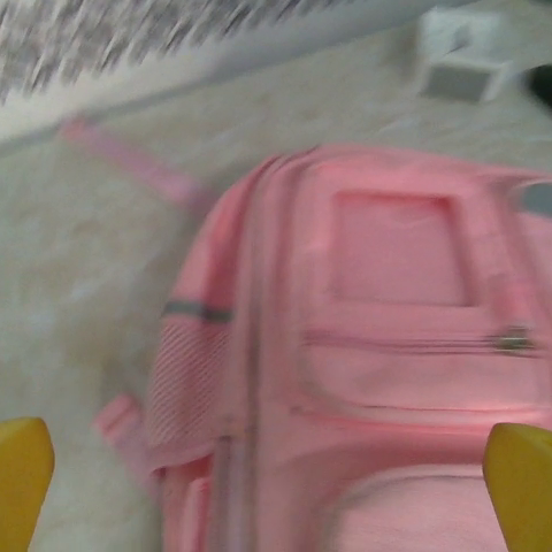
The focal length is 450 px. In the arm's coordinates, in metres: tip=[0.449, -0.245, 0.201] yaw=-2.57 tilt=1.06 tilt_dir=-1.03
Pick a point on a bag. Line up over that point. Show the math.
Bag: at (398, 345)
Spot straight below the gripper: (252, 503)
Offset right in the image ≈ 0.063 m
Offset up in the image ≈ 0.064 m
Image right, in the arm's axes = (cos(yaw), sin(yaw)) = (cos(-2.57), sin(-2.57)) = (-0.841, -0.541)
Image up, in the arm's axes = (-sin(yaw), cos(yaw)) = (0.541, -0.841)
Move = offset right · image right + offset up · image up = 0.063 · (-0.841, -0.541) + 0.064 · (0.541, -0.841) = (-0.018, -0.088) m
Target = tip + move = (0.449, -0.245) + (-0.018, -0.088) = (0.431, -0.333) m
Length of the move = √((-0.018)² + (-0.088)²) = 0.090 m
Lined up already (within 0.02 m)? 0.090 ≥ 0.02, so no
